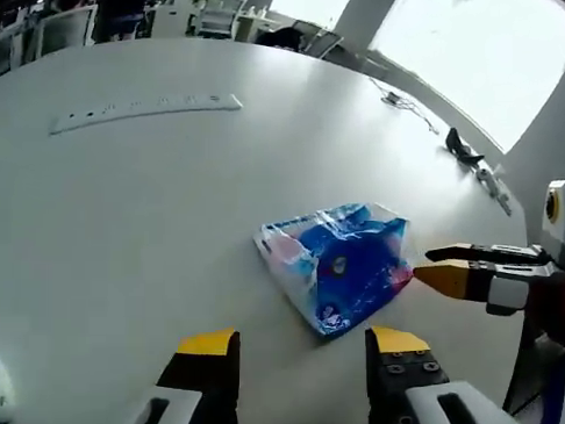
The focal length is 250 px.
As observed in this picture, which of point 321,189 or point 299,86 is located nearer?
point 321,189

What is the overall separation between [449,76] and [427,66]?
0.760 feet

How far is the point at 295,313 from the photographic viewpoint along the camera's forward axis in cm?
17.2

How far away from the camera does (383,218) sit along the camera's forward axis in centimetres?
22.7

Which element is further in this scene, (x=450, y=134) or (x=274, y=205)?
(x=450, y=134)

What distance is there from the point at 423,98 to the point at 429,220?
2.038 m

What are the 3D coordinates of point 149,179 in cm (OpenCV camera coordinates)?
(-12.7, -3.3, 21.0)

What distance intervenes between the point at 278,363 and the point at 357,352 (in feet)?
0.214

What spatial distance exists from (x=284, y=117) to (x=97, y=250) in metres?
0.329

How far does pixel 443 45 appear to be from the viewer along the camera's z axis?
1.480 m

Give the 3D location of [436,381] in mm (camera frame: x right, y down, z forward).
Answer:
(52, 57, 56)

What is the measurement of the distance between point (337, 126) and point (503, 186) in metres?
1.254

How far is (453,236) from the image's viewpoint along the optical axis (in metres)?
0.333

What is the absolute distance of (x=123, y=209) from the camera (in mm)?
180

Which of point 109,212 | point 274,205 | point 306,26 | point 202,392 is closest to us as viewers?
point 202,392

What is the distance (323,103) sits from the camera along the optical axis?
19.76 inches

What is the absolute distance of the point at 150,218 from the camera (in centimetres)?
18.4

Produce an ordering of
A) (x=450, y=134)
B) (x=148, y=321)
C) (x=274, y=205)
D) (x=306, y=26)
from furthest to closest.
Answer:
(x=306, y=26)
(x=450, y=134)
(x=274, y=205)
(x=148, y=321)

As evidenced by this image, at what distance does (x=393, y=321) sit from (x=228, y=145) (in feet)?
0.850

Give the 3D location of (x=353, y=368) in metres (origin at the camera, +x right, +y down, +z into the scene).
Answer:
(0.053, 0.117, 0.152)

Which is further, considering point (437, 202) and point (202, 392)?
point (437, 202)

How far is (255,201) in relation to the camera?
23.5 centimetres

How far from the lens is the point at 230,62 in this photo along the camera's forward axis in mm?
533
